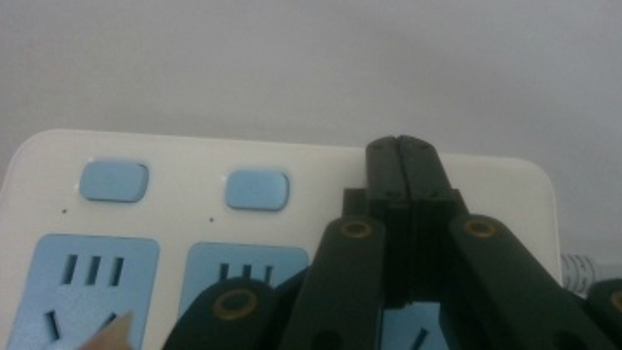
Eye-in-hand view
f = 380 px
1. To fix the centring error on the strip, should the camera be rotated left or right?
left
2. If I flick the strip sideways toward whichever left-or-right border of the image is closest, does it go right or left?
left
